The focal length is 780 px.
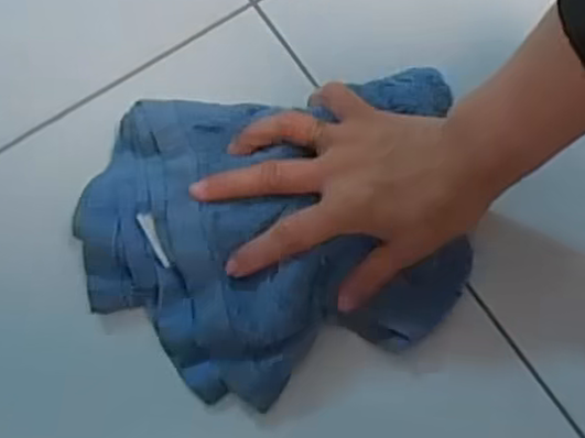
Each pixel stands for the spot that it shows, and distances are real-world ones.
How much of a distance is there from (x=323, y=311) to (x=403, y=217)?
71mm

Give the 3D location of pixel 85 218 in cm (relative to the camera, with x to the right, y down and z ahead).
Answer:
(-12.0, 0.0, 44.9)

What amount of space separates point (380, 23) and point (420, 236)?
169 millimetres

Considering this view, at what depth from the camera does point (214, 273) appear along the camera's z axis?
434 mm

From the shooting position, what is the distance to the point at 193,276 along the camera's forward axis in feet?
1.430

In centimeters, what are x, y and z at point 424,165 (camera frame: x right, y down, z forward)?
(7.0, -2.8, 41.4)

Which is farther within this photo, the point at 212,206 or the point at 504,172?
the point at 212,206

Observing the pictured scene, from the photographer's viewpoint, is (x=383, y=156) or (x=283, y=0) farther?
(x=283, y=0)

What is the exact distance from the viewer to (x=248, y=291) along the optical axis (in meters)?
0.433

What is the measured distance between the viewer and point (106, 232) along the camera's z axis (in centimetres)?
44.7

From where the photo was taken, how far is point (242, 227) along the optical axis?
43.5 centimetres

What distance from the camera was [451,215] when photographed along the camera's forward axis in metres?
0.412

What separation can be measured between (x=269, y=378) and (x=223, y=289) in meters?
0.056

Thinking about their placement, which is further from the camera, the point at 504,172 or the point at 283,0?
the point at 283,0

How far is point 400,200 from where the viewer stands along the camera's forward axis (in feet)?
1.348

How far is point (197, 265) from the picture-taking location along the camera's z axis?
1.430ft

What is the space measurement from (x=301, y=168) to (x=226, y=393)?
0.441 ft

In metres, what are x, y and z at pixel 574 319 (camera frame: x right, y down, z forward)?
(0.167, 0.060, 0.460)

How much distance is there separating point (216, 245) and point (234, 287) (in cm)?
2.5

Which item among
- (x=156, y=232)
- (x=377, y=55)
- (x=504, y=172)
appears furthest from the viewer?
(x=377, y=55)

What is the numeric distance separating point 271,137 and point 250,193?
0.113 ft

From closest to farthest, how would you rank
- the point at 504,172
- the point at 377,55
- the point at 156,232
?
the point at 504,172 → the point at 156,232 → the point at 377,55

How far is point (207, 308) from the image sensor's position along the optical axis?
1.424ft
